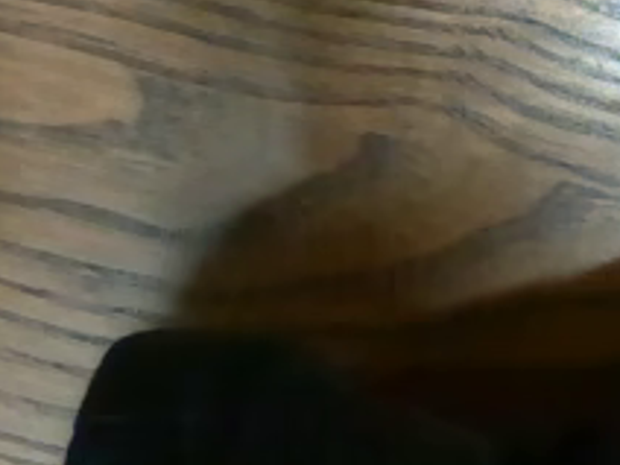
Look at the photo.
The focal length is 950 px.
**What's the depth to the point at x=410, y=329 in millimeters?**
Roughly 154 mm.

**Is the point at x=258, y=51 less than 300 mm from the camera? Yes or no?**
Yes.

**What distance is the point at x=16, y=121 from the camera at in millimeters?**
Roughly 156 mm.

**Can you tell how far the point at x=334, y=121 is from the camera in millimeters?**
Roughly 145 mm.

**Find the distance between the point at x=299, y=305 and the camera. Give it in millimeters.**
Roughly 157 mm.

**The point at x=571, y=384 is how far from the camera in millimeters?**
Roughly 152 mm.

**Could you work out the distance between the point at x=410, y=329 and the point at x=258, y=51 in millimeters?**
Roughly 50 mm.

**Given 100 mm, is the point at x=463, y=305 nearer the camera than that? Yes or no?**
No.

